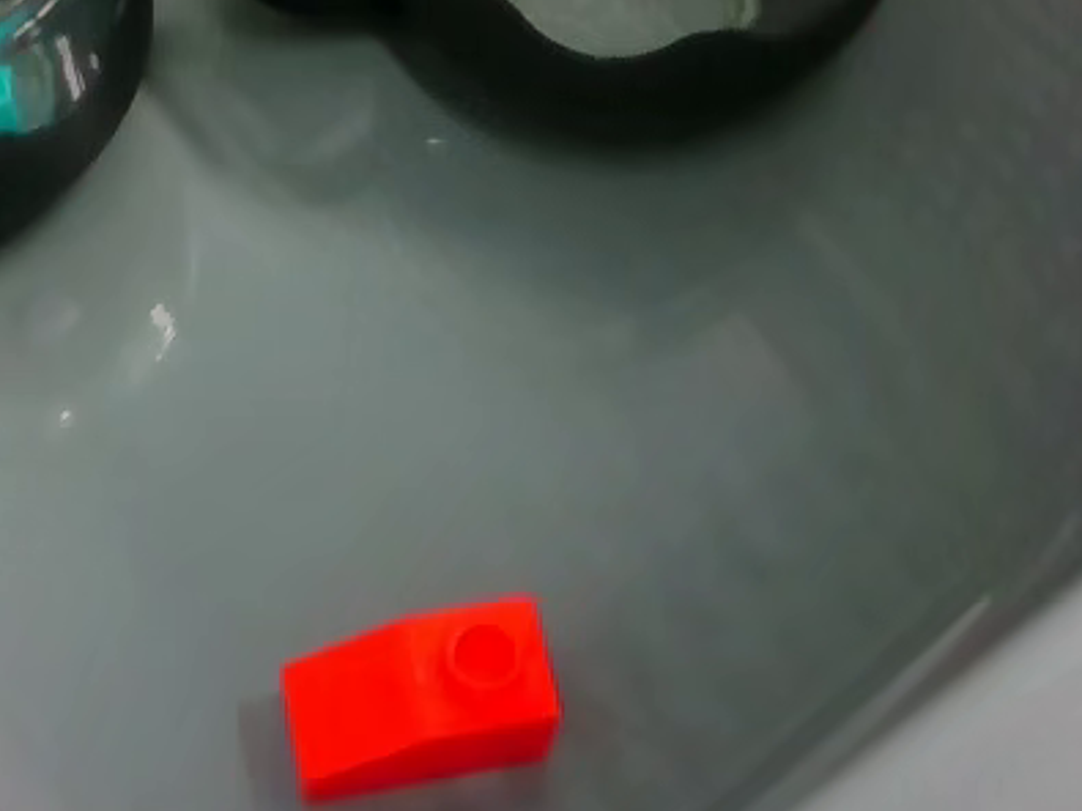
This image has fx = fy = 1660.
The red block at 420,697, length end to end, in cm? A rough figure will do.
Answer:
About 3 cm.
